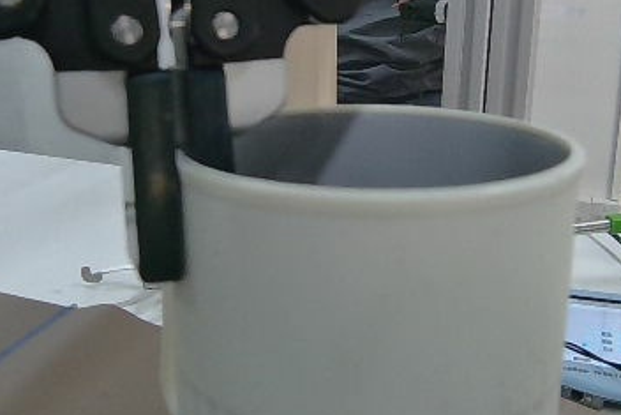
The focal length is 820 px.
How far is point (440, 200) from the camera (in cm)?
12.5
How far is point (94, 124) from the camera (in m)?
0.144
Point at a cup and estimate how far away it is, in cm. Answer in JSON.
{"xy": [369, 334], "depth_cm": 12.9}
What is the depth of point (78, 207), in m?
1.372
